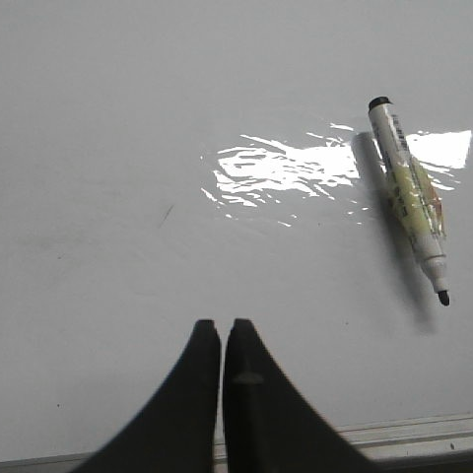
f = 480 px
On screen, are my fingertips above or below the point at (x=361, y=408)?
above
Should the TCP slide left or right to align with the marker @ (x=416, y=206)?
right
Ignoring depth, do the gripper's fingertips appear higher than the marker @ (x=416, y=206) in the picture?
no
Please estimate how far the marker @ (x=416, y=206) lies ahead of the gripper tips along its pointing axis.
16 centimeters
